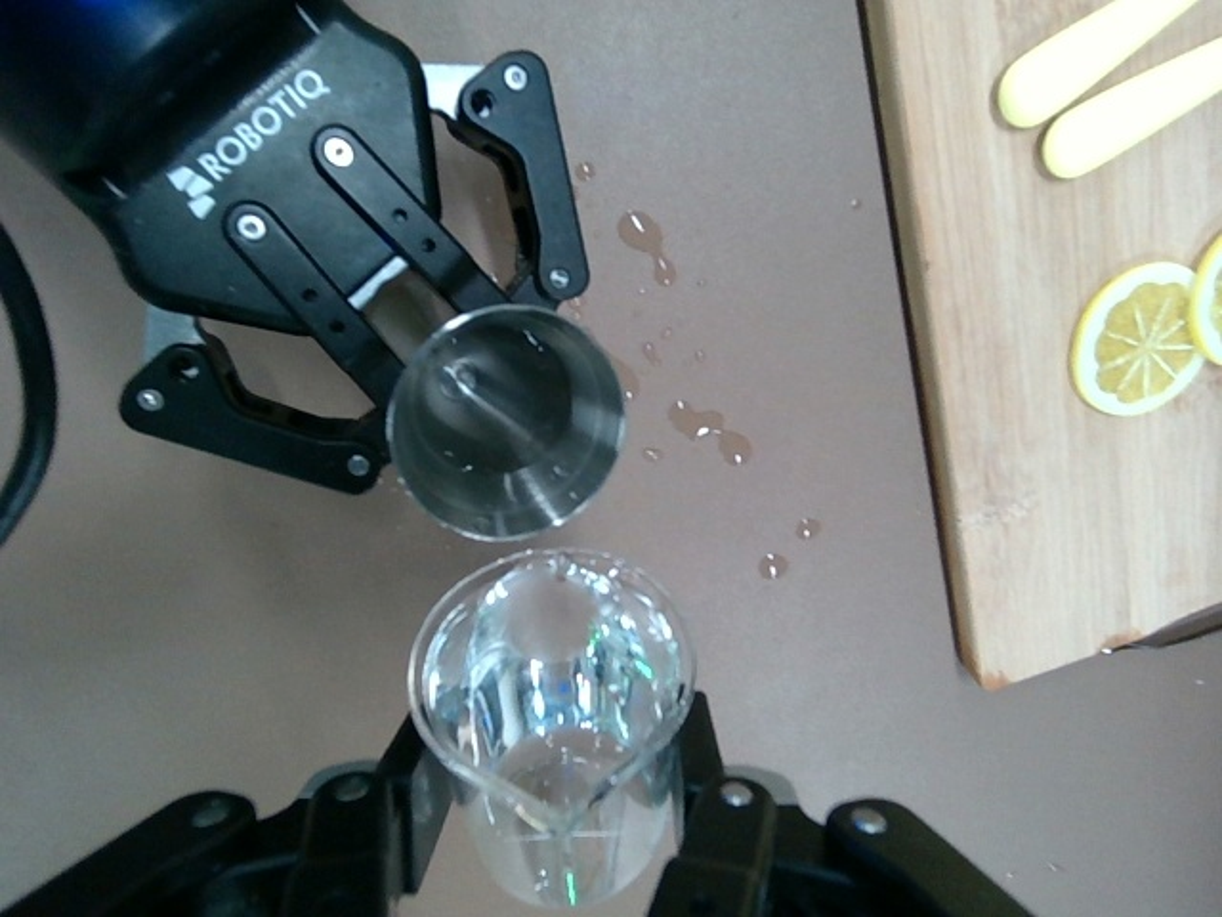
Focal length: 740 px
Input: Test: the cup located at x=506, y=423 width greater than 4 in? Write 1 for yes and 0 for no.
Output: 0
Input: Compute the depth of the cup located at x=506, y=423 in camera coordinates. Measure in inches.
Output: The depth is 6.0 in.
